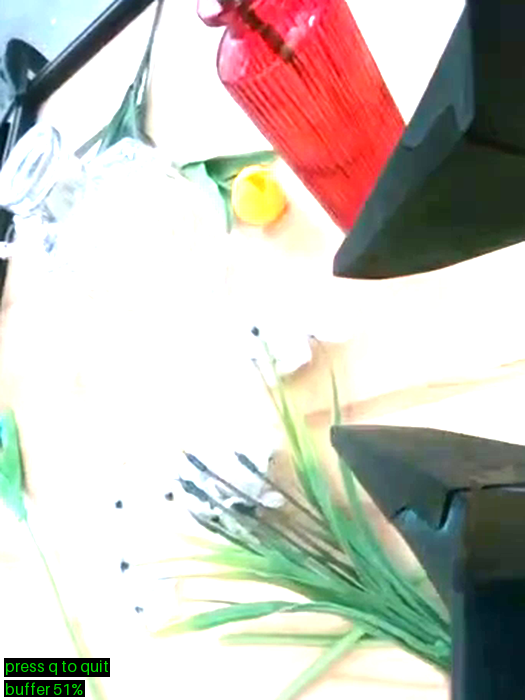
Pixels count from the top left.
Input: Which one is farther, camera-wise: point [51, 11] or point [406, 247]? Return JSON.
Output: {"answer": "point [51, 11]"}
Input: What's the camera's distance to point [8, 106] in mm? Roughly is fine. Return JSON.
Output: {"answer_mm": 627}
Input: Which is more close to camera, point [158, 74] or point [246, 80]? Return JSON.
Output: {"answer": "point [246, 80]"}
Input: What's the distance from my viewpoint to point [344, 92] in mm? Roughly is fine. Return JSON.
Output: {"answer_mm": 195}
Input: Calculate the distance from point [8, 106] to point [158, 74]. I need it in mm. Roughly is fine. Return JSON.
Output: {"answer_mm": 265}
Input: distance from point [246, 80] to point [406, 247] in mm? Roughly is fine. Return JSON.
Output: {"answer_mm": 133}
